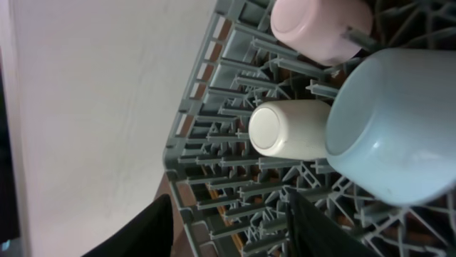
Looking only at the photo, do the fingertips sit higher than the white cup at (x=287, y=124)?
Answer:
no
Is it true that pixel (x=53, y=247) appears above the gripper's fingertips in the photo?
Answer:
no
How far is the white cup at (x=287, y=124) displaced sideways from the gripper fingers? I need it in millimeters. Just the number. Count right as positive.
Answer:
59
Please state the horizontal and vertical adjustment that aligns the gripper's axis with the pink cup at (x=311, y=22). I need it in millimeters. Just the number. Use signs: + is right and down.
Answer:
75, -71
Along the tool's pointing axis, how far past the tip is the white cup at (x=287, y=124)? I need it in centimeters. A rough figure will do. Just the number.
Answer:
13
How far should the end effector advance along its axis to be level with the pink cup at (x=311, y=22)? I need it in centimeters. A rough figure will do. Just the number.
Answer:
15
